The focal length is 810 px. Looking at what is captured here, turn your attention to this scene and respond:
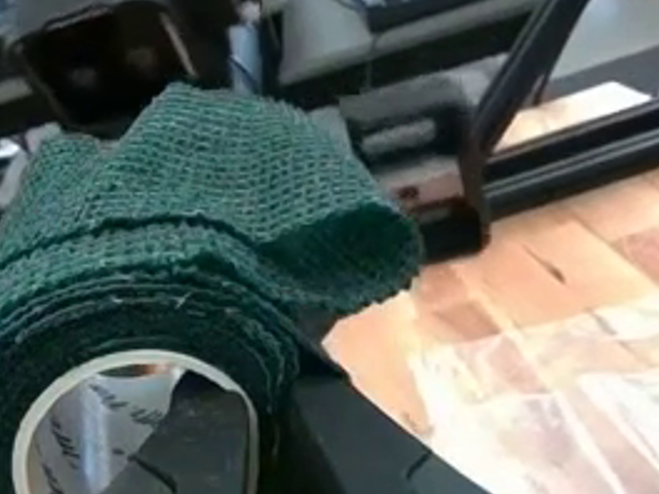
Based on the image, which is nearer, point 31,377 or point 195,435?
point 195,435

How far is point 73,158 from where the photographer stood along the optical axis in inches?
4.96

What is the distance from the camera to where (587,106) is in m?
0.745

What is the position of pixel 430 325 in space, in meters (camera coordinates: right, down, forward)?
(0.059, 0.048, 0.514)

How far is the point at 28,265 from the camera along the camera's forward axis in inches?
4.08

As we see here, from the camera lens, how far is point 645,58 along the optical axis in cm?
319.2

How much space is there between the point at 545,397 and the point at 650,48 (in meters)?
3.126

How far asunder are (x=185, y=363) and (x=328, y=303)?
0.024 m

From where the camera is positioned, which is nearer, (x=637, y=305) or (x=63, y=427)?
(x=63, y=427)

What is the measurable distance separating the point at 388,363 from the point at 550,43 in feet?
0.806

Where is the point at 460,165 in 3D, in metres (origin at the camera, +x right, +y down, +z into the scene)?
(0.035, -0.022, 0.232)

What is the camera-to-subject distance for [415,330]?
1.681 feet

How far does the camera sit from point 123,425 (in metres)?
0.112

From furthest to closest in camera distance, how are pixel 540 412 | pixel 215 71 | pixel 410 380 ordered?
pixel 410 380 → pixel 540 412 → pixel 215 71

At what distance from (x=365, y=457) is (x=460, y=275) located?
1.604 feet

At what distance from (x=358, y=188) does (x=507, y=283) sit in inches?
17.13

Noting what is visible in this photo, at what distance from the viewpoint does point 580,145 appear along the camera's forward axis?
2.152ft

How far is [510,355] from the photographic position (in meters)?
0.471

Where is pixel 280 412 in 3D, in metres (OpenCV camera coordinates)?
(-0.006, 0.018, 0.090)

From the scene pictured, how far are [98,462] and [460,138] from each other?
149 mm

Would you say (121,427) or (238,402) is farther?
(121,427)

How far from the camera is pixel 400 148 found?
229mm

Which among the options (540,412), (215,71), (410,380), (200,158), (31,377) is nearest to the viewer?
(31,377)
